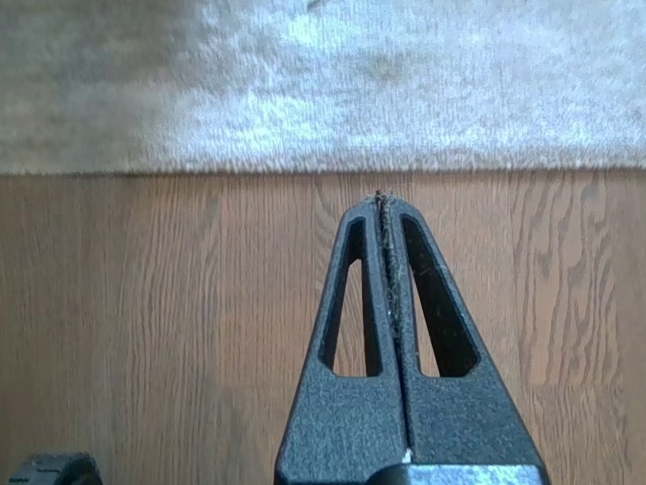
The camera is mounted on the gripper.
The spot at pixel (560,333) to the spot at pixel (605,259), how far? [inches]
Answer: about 4.4 inches
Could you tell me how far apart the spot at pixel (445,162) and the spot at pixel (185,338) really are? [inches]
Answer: about 15.7 inches
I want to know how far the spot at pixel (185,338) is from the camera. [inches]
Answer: about 25.5 inches
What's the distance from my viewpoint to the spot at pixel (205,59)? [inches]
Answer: about 27.2 inches
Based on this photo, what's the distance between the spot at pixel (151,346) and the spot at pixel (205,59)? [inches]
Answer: about 15.1 inches
